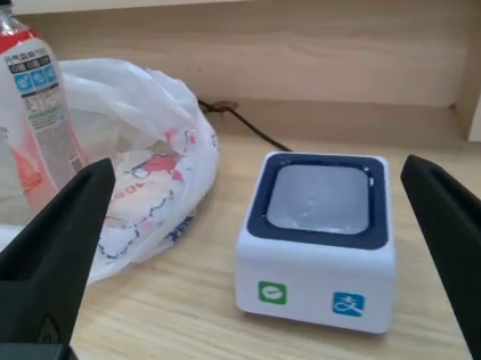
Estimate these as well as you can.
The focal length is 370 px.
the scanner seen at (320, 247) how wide 8.9 cm
